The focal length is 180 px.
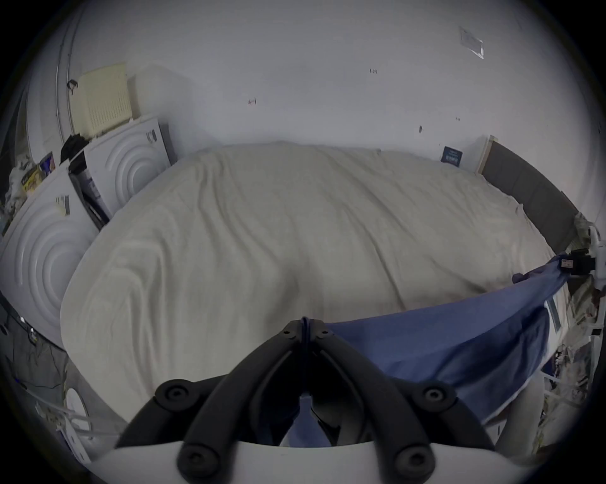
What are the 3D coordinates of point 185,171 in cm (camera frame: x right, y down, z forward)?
(-51.3, -30.8, 63.5)

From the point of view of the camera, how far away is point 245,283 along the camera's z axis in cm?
28.4

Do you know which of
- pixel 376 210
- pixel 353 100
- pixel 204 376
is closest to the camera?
pixel 204 376

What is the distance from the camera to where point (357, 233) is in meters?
0.364

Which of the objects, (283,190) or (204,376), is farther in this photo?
(283,190)

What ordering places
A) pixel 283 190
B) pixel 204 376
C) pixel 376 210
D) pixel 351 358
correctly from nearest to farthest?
pixel 351 358, pixel 204 376, pixel 376 210, pixel 283 190

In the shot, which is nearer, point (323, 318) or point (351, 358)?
point (351, 358)

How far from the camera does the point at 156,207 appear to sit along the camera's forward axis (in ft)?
1.477

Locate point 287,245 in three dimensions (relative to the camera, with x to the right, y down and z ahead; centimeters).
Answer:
(-3.1, 0.7, 34.1)

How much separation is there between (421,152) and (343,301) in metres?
1.130

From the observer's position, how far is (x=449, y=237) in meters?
0.367

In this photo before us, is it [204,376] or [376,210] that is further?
[376,210]

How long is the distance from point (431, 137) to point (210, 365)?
1379 mm

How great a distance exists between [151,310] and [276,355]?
1.019 ft

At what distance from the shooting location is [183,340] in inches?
8.14

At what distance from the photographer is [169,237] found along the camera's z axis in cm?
35.5

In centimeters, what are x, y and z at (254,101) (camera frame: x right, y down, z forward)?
(-26.9, -77.5, 76.4)

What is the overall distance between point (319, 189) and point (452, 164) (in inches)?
44.41

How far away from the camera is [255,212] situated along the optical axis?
41.4 centimetres

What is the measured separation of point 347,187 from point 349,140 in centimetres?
59.6

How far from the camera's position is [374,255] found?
1.066ft

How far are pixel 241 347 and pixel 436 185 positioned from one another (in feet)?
2.652

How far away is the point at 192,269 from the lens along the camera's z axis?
0.297 m
